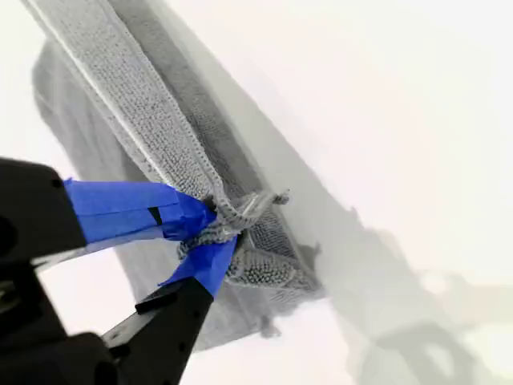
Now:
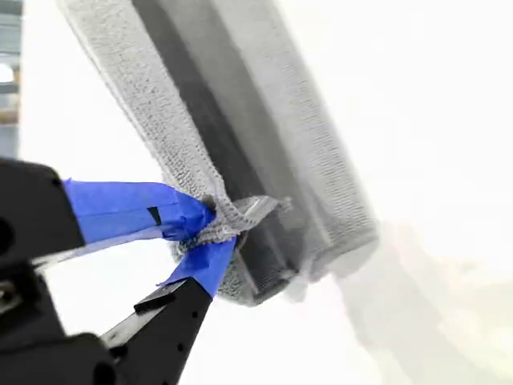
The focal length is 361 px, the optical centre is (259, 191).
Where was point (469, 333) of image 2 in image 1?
out of view
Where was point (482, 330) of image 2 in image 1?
out of view
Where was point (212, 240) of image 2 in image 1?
moved
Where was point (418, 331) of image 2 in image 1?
out of view
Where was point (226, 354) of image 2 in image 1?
out of view
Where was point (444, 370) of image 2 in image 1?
out of view
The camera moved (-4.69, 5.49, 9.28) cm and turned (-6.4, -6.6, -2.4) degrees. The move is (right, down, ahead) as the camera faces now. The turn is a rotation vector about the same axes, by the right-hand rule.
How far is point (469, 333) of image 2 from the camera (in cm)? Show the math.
Same point in image 1: out of view, so can't triangulate
Estimated depth ≈ 13.5 cm
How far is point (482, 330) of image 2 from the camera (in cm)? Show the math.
Same point in image 1: out of view, so can't triangulate
Estimated depth ≈ 13.3 cm
